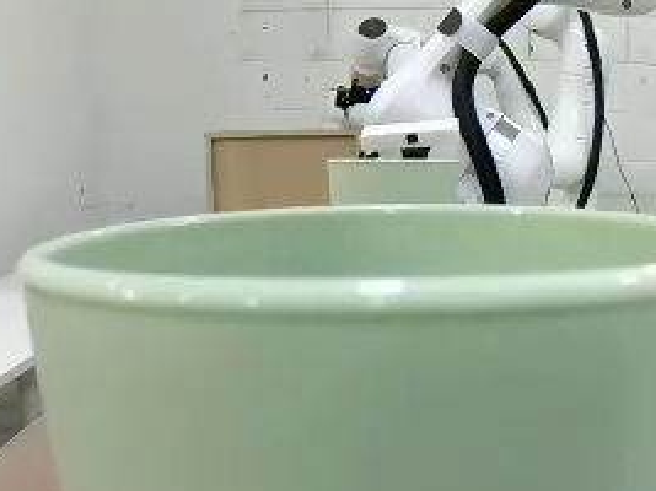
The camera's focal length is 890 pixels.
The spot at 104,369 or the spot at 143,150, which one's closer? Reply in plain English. The nearer one is the spot at 104,369.
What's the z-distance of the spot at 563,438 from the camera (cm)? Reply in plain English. The spot at 563,438 sits about 6.3 centimeters away.
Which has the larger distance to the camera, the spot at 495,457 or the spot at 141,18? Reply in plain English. The spot at 141,18, by depth.
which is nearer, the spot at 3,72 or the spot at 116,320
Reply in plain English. The spot at 116,320, I think.
